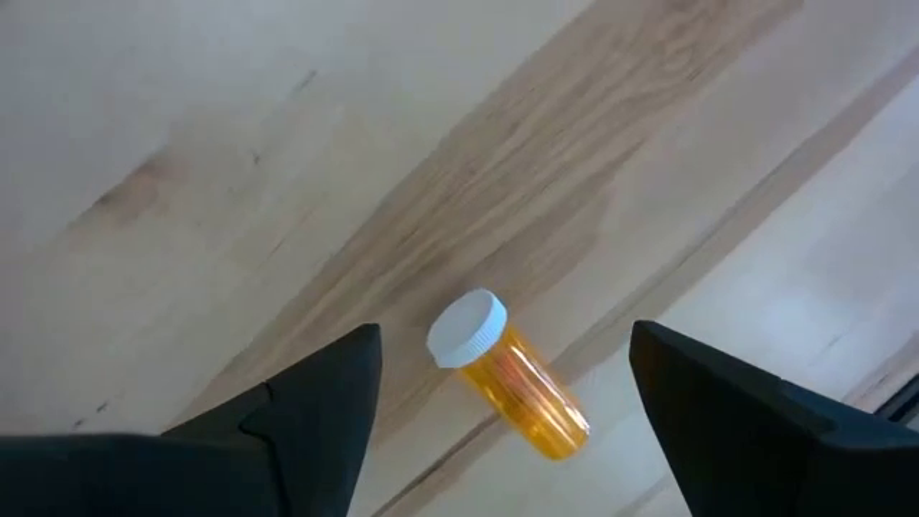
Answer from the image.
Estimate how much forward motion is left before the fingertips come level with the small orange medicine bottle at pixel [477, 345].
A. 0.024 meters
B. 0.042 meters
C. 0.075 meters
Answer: A
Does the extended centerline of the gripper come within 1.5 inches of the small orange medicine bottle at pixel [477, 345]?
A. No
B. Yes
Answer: B
